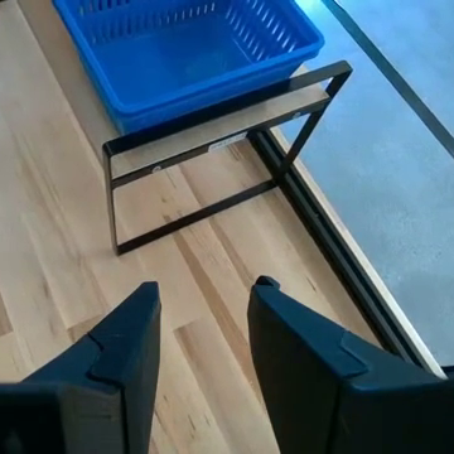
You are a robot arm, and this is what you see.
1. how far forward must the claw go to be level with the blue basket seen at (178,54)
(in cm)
about 26.4 centimeters
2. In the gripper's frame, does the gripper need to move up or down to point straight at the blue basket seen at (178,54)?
up
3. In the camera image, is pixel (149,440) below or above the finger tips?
below
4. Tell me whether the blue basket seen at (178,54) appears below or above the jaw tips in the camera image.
above
